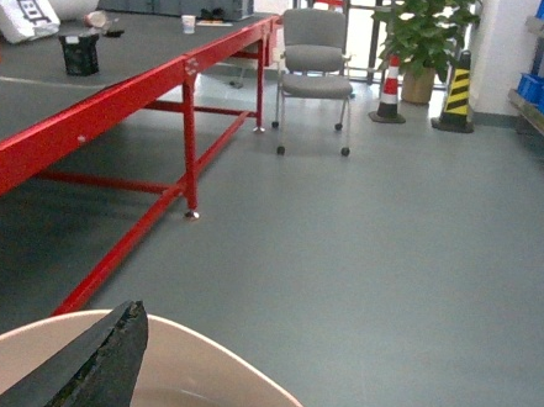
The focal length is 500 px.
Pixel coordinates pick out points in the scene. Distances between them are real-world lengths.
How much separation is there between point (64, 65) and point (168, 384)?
5.934ft

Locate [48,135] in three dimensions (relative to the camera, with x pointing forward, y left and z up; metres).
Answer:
(1.268, 0.558, 0.172)

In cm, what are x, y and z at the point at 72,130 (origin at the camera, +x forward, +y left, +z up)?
(136.0, 53.7, 19.8)

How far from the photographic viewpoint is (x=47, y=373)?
0.249ft

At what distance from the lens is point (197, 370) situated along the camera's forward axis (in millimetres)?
288

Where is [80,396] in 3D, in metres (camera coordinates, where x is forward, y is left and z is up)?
(0.073, 0.028, -0.028)

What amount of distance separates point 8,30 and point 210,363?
226.6 cm

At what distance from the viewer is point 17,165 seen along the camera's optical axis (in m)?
1.170

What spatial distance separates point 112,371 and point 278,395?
211 mm

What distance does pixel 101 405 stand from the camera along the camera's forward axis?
0.080 m

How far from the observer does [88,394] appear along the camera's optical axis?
0.075 meters

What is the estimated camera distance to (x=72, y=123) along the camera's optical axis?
135.8 cm

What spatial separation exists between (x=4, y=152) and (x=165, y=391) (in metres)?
1.013

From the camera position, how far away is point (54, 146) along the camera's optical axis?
1.295 metres

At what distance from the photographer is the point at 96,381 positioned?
0.254 feet

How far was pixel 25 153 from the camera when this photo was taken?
1.194 metres
